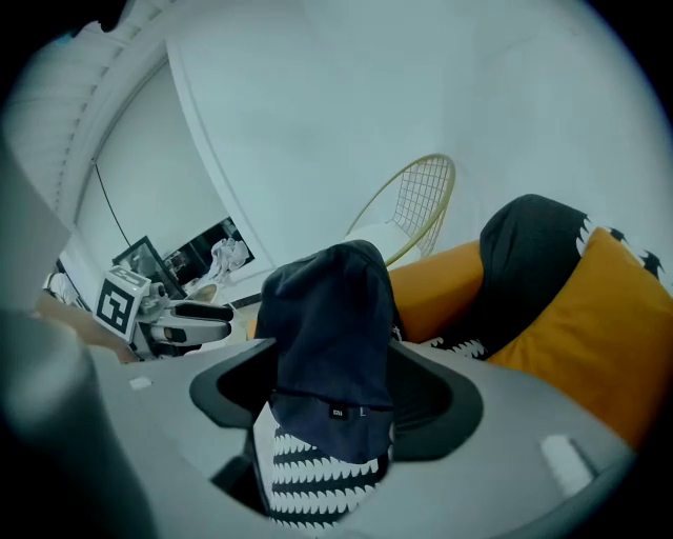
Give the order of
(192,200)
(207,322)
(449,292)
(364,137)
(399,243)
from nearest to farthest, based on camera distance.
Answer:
(207,322), (449,292), (399,243), (364,137), (192,200)

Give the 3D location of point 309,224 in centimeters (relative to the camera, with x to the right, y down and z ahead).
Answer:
(-18.0, -29.9, 113.9)

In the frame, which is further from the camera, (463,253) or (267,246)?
(267,246)

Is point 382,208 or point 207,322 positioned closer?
point 207,322

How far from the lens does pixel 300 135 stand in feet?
2.738

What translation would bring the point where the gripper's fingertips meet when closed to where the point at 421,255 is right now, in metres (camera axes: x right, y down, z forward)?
(0.301, -0.087, 0.390)

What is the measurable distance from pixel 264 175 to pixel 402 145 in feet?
2.867

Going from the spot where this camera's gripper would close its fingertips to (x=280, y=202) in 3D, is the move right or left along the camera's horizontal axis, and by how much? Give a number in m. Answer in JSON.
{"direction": "left", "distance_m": 0.376}

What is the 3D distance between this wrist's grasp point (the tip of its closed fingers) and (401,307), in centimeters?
20.9

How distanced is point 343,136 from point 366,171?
0.268 meters

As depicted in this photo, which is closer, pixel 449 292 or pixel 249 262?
pixel 449 292

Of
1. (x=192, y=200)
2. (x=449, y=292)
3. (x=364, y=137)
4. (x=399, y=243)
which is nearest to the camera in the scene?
(x=449, y=292)

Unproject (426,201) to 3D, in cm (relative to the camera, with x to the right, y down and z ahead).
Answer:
(34.9, -24.1, 52.7)

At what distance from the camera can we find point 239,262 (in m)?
1.279

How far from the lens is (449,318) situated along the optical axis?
12.14 inches

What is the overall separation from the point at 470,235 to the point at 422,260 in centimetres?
24.1

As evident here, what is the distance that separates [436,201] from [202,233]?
176.6 centimetres

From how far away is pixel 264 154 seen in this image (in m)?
0.886

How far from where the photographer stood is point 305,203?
106.2 cm

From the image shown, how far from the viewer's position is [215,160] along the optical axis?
87.6 cm

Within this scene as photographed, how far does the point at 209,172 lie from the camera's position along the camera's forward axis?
3.005 feet

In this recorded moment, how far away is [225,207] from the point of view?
3.486 ft

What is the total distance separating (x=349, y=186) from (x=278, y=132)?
1.976 ft

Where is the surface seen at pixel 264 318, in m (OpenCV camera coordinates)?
(-0.072, 0.055, 0.151)

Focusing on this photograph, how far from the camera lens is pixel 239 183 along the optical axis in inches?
38.42

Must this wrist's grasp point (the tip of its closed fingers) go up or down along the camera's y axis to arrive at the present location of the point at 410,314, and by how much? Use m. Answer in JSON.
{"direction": "down", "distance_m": 0.040}

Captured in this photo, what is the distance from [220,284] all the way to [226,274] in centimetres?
12.1
